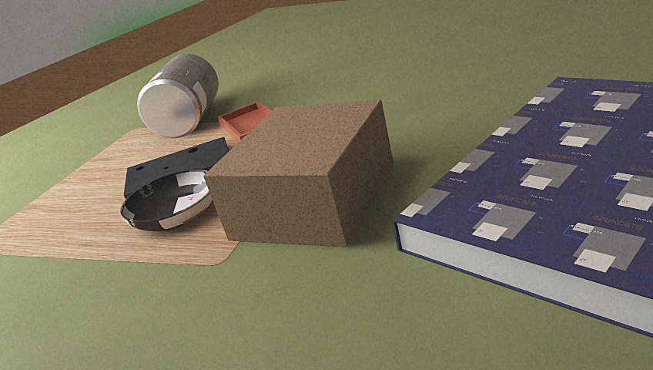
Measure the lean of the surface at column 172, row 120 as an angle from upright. 0 deg
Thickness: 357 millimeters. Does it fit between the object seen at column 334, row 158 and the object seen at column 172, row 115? no
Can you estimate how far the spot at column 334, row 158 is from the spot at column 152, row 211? 212 millimeters
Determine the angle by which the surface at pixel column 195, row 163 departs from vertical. 90 deg
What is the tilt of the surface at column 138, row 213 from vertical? 49 deg
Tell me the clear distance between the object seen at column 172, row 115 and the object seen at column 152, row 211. 137 millimeters
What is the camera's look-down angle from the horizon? 28 deg
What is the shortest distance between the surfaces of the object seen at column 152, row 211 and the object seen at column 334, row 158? 38 millimeters
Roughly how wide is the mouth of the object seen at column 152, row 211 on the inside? 82 millimeters
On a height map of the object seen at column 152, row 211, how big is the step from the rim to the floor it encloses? 18 millimeters
